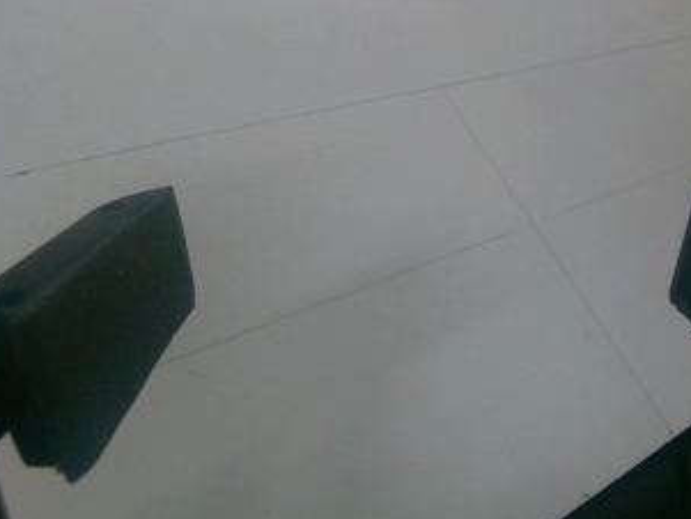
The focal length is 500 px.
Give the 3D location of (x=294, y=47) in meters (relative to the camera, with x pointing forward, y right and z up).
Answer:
(0.262, -0.026, 0.111)

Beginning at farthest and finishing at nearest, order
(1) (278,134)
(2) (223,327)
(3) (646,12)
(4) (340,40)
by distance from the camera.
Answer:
(3) (646,12) > (4) (340,40) > (1) (278,134) > (2) (223,327)

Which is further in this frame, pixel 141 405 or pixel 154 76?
pixel 154 76

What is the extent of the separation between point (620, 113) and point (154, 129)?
0.836ft

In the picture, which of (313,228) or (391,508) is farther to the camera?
(313,228)

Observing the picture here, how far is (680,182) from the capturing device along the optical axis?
0.26m

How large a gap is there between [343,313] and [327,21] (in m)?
0.17

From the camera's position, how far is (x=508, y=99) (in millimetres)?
270

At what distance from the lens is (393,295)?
7.99 inches

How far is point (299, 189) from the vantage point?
22.0 centimetres

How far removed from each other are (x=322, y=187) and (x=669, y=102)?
0.24 m

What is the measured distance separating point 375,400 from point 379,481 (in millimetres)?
27

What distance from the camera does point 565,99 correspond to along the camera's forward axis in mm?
278

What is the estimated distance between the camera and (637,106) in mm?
286

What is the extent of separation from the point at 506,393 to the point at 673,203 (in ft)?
0.51

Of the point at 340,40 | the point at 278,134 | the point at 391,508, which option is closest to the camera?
the point at 391,508

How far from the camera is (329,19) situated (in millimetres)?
278

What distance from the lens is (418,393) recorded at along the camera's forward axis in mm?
185

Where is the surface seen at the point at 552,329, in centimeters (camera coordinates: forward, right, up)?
(20.6, 8.9, -3.0)

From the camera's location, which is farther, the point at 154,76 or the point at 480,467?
the point at 154,76

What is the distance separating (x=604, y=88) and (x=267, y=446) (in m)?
0.28

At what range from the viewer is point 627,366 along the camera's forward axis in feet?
0.67

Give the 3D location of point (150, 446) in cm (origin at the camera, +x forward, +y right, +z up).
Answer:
(16.5, -6.1, -5.9)
